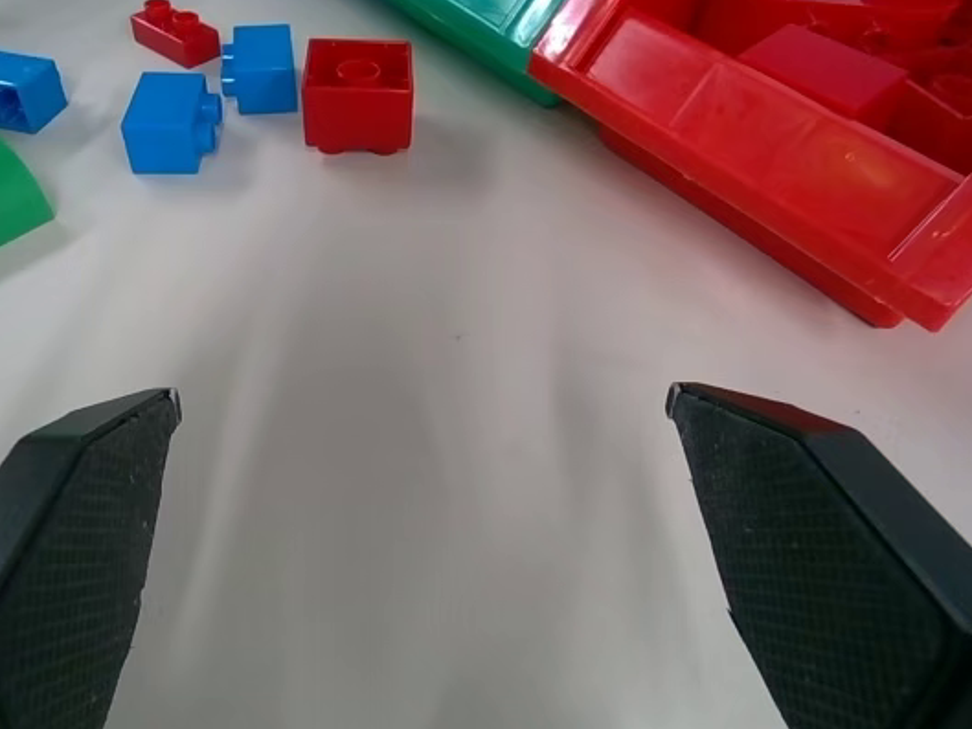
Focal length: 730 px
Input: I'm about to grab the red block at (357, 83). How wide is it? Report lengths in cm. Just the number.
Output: 3.2
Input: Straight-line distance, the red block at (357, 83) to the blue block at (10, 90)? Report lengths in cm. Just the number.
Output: 10.5
